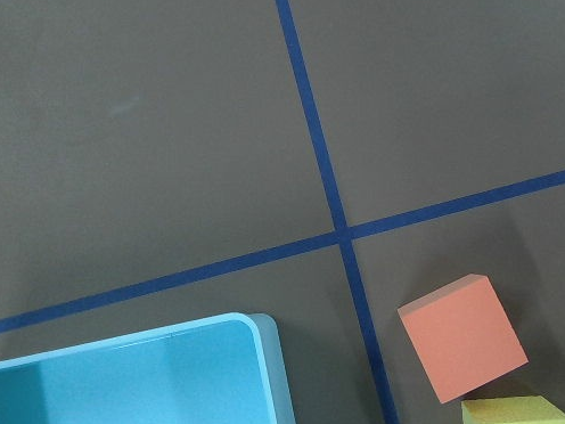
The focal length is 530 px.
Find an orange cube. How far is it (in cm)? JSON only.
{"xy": [463, 336], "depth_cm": 34.1}
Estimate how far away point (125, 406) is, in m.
0.40
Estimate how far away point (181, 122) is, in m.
0.42
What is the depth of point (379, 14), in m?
0.42
